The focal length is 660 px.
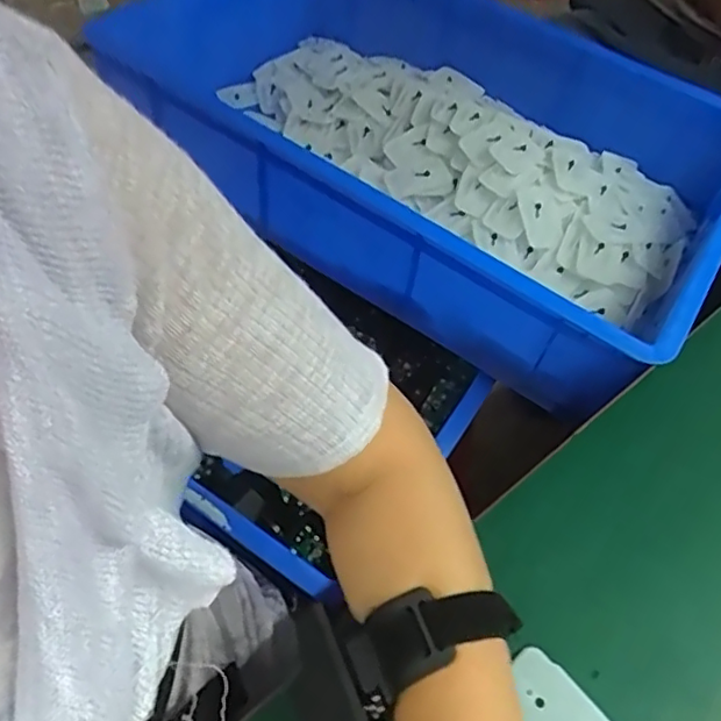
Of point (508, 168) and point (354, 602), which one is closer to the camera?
point (354, 602)

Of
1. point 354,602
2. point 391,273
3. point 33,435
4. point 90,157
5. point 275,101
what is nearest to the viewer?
point 33,435

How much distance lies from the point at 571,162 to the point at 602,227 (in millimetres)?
80

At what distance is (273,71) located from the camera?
82.0cm

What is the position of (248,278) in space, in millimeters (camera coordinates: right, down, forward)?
(-44, -32, 262)

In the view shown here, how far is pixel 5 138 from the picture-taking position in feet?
0.620

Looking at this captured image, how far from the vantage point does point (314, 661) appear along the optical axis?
1.076 ft

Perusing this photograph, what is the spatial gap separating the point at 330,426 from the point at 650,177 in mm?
621

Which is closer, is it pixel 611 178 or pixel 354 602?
pixel 354 602

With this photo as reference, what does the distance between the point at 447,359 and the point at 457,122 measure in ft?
0.852

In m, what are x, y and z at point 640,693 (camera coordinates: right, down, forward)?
(0.156, 0.186, 0.367)

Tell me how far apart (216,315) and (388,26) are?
69.2 centimetres

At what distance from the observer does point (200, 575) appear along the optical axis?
228 mm

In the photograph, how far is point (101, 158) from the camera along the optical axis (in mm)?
210

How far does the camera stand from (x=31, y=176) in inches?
7.57

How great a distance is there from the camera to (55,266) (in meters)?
0.198

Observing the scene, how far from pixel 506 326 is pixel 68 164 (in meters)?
0.442

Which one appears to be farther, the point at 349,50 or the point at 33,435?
the point at 349,50

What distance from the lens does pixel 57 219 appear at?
19.7cm

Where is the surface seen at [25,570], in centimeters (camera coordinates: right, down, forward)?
(-9.0, 5.6, 18.2)

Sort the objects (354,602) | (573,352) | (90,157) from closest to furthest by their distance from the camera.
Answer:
(90,157)
(354,602)
(573,352)

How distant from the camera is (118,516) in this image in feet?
0.665

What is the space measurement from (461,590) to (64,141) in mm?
240
